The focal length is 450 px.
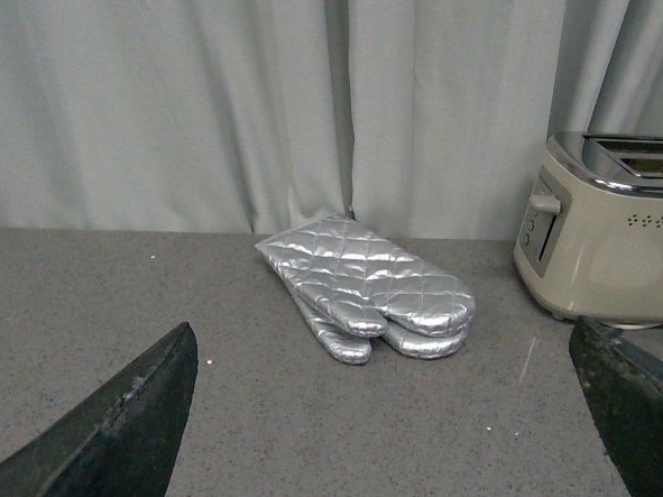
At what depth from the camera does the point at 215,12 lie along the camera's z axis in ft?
1.737

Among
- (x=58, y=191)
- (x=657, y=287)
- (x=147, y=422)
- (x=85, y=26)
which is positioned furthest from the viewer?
(x=58, y=191)

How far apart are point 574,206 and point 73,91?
0.624 m

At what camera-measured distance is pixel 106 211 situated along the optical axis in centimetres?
68.2

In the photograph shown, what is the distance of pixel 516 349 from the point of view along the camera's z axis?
1.607ft

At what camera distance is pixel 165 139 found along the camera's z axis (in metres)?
0.615

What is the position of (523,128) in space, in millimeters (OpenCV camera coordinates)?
(250, -157, 579)

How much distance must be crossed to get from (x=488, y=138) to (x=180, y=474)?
1.716ft

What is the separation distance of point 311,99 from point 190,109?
0.529 ft

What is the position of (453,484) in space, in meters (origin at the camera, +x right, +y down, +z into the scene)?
(0.099, 0.190, 0.357)

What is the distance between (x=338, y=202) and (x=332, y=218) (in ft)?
0.082

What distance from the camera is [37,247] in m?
0.651

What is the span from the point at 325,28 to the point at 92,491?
1.823 feet

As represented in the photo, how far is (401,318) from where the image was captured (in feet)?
1.565

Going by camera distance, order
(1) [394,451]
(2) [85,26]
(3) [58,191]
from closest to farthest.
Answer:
1. (1) [394,451]
2. (2) [85,26]
3. (3) [58,191]

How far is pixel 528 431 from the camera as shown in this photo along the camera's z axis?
400 mm

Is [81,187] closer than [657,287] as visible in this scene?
No

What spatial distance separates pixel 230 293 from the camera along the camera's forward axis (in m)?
0.567

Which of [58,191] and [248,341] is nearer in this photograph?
[248,341]

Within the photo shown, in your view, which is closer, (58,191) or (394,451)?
(394,451)

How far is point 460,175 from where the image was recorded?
633mm

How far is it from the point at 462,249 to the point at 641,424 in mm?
605

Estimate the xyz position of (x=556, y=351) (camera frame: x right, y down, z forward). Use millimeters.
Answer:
(248, 114, 487)
